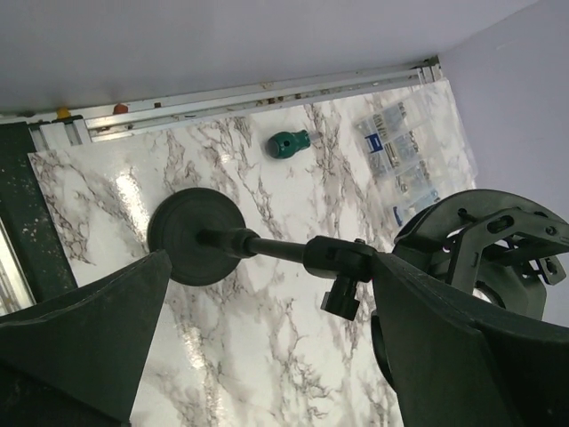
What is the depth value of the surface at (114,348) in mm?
Approximately 102 mm.

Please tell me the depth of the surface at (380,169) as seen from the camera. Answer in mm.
It's about 544 mm away.

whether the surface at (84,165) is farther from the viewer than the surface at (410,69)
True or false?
False.

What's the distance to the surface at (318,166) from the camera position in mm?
I'd estimate 497 mm.

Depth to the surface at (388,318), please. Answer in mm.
Approximately 124 mm.

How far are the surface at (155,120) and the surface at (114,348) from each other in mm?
Around 354 mm.

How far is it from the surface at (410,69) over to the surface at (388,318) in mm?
My estimate is 648 mm.

